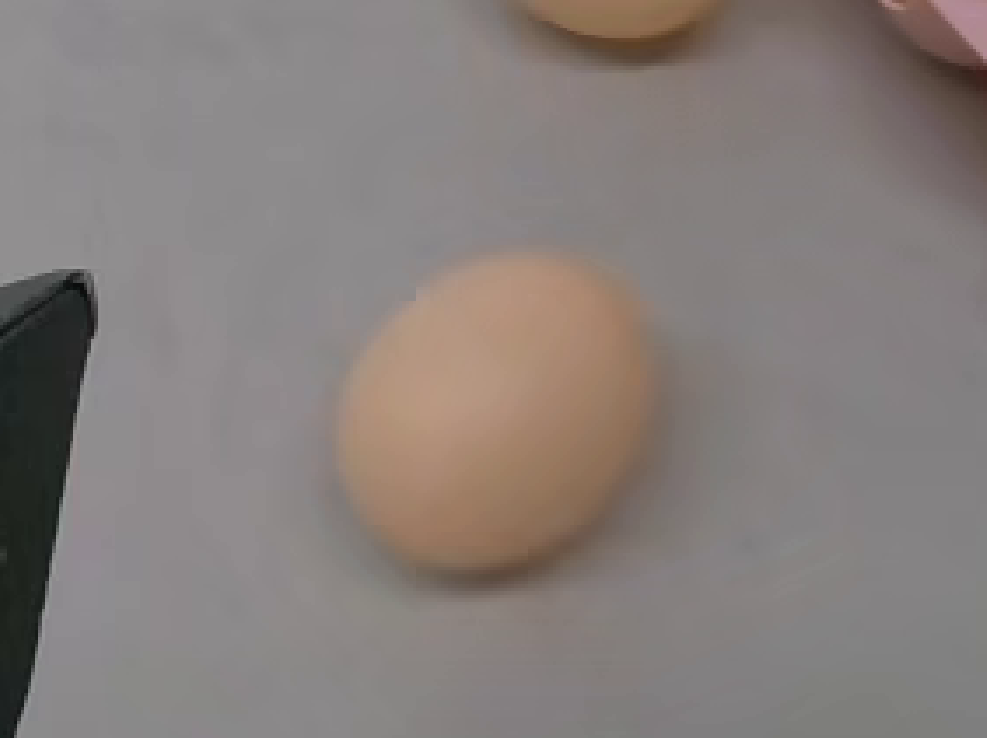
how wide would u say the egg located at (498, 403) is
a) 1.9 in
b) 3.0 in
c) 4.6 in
a) 1.9 in

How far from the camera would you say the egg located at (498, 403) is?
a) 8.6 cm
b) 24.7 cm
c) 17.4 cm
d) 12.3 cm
c) 17.4 cm

